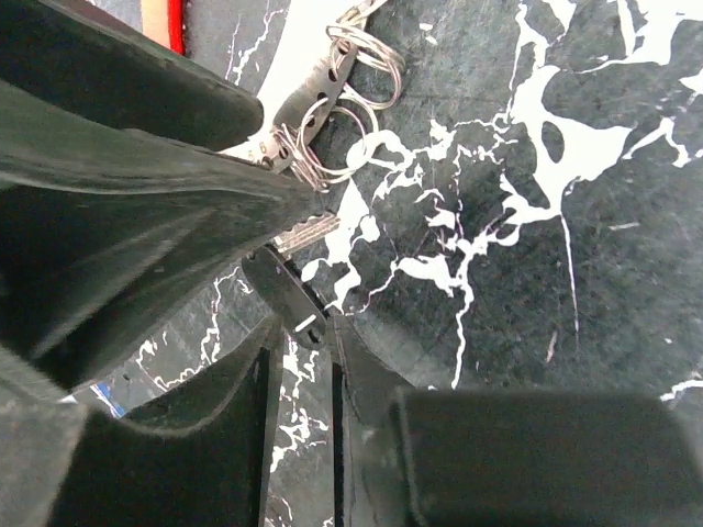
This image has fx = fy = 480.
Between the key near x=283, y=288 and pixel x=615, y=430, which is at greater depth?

the key near x=283, y=288

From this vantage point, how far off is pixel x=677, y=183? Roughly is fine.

roughly 105 millimeters

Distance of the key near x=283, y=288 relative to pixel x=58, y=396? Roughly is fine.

roughly 90 millimeters

